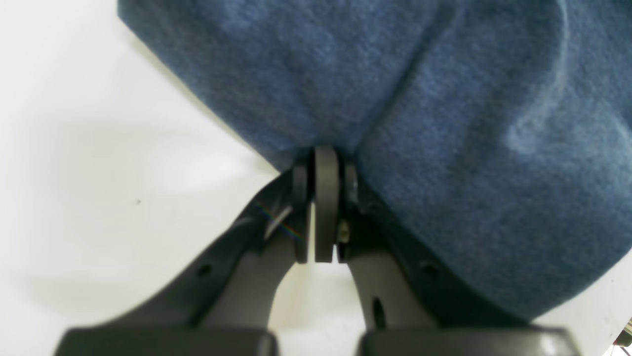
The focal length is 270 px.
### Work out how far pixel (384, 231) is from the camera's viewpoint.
Roughly 7.4 cm.

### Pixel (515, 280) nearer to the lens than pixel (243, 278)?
Nope.

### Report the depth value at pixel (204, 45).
Roughly 9.9 cm.

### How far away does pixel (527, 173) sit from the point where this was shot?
Roughly 10.3 cm.

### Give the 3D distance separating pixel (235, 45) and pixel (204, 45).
Roughly 1.2 cm.

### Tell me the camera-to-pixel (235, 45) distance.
Roughly 9.8 cm.

